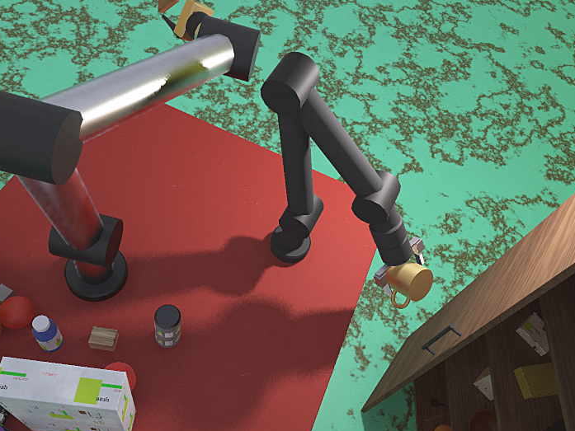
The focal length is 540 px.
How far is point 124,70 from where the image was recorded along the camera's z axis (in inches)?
32.97

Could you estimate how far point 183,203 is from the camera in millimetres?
1395

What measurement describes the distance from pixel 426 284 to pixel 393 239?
0.624ft

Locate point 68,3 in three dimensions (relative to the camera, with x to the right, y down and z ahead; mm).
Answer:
(-1043, -1011, 2591)

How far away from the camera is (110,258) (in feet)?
3.605

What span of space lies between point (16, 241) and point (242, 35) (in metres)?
0.713

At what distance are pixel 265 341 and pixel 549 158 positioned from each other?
2018 mm

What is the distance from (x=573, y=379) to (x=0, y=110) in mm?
1200

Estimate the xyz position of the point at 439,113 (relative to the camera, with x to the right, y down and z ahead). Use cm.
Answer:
(75.0, -50.5, 267.3)

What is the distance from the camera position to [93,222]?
3.224 feet

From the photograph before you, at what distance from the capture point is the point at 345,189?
1513 mm

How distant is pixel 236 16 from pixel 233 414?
2.157 metres

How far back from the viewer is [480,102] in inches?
109.00

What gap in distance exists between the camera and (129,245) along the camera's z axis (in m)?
1.309

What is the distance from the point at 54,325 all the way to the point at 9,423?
20.7 cm

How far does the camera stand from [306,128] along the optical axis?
39.01 inches

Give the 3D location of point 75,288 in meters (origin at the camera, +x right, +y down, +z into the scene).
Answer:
(-0.466, 0.161, 1.196)

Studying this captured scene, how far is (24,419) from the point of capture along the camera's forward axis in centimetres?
96.6
